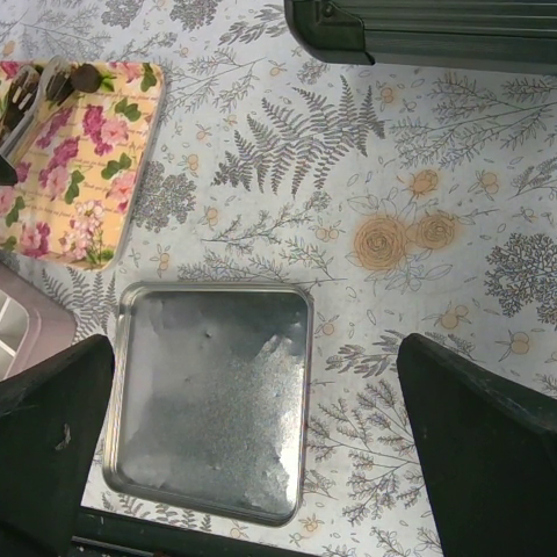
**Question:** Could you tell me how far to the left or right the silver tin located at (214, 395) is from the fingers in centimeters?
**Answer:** 3.6cm to the left

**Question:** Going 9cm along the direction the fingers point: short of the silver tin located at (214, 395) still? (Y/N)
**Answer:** Y

